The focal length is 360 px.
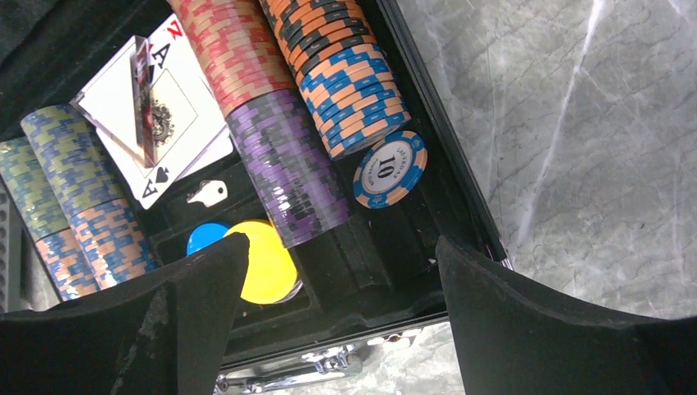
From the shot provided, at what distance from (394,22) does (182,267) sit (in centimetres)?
11.8

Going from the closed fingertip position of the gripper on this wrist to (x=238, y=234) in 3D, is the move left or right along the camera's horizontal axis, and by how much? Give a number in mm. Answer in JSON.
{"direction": "left", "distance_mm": 40}

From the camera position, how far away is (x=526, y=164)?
0.165m

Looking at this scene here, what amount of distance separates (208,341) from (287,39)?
11.7 centimetres

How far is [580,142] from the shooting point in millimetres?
155

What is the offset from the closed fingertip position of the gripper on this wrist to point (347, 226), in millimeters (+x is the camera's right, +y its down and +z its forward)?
(2, -2, 43)

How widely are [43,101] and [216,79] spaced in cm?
13.7

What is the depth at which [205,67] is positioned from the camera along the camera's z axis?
6.40 inches

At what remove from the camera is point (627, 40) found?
0.142m

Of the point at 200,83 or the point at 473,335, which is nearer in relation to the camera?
the point at 473,335

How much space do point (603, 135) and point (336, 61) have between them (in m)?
0.118

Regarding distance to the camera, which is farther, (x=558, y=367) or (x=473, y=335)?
(x=473, y=335)

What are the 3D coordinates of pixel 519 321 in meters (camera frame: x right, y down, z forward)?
(0.034, 0.026, 0.074)

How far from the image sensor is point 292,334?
186 mm

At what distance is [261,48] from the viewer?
0.524 ft

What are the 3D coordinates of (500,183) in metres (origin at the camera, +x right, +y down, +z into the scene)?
(0.070, -0.006, 0.170)

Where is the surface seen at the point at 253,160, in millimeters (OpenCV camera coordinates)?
(-46, -16, 162)

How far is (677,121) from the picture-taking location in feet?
0.465

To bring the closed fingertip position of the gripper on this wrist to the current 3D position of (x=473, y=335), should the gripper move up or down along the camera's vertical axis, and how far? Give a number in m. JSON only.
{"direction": "down", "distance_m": 0.022}

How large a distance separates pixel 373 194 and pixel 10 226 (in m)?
0.339

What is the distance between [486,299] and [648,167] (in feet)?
0.367

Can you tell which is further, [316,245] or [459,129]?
[316,245]

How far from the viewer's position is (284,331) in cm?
19.4

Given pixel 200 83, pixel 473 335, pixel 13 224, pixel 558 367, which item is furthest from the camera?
pixel 13 224

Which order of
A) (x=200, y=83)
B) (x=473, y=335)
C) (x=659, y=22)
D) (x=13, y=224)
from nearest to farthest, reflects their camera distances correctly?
1. (x=473, y=335)
2. (x=659, y=22)
3. (x=200, y=83)
4. (x=13, y=224)

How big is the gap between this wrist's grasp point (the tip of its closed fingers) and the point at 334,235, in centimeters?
4.9

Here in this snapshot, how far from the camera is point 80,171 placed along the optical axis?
21.7 cm
